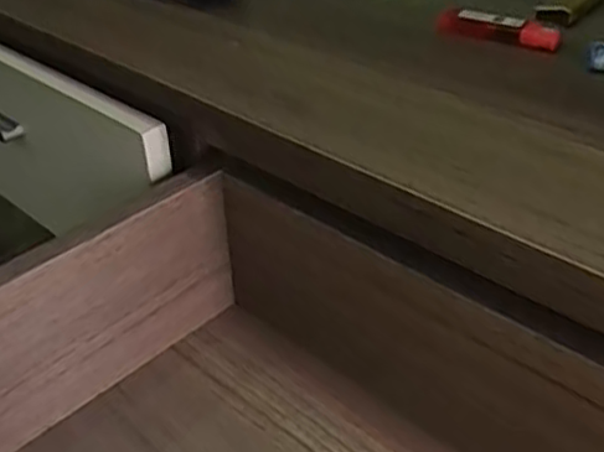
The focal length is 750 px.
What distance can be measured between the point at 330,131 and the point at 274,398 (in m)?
0.172

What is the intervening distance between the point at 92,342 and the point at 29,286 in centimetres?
6.7

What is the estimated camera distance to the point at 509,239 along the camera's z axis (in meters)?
0.315

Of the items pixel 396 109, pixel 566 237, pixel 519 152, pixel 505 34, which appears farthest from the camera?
pixel 505 34

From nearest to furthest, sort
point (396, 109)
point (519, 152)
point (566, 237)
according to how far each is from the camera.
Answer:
point (566, 237) < point (519, 152) < point (396, 109)

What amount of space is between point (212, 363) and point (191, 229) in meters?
0.088

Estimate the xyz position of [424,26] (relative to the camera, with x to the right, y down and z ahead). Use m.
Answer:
(0.084, -0.137, 0.511)

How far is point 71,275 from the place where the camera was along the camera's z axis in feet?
1.358

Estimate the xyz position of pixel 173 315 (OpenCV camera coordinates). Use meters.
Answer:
(-0.085, 0.059, 0.491)

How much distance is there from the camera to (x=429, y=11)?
533 mm

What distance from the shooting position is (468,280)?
0.362 m

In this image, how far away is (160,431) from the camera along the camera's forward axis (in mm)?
443

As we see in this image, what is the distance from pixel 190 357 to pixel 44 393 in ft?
0.316

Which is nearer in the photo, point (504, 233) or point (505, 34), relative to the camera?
point (504, 233)

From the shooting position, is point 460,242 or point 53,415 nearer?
point 460,242

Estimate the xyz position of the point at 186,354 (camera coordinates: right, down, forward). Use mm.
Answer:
(-76, 85, 490)

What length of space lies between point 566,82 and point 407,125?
0.351 feet

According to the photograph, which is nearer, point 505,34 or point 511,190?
point 511,190

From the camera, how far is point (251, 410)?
1.490 feet

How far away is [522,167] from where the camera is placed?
357 mm

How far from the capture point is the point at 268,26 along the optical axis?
53.9 cm

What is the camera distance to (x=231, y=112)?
1.384 feet

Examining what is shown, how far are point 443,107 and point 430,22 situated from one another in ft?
0.418
